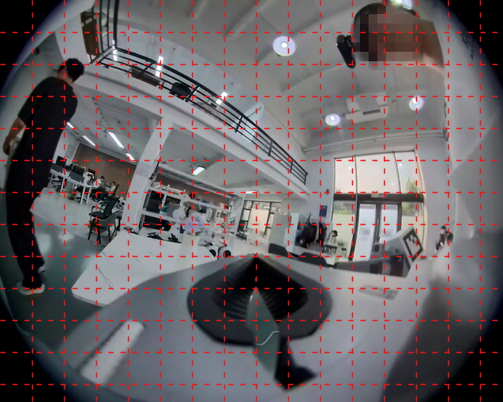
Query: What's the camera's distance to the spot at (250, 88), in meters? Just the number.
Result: 3.23
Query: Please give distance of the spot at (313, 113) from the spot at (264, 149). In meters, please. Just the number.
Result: 3.42
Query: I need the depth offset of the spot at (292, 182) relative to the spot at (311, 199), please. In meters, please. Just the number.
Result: -0.85
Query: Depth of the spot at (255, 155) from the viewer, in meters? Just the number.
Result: 2.99
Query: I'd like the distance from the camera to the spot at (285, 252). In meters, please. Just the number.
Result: 1.48
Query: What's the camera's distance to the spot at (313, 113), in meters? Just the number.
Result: 4.41
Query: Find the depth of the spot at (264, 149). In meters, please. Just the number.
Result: 3.65
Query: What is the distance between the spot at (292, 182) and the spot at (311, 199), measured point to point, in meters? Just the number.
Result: 1.63
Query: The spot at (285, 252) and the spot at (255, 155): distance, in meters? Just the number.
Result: 2.39
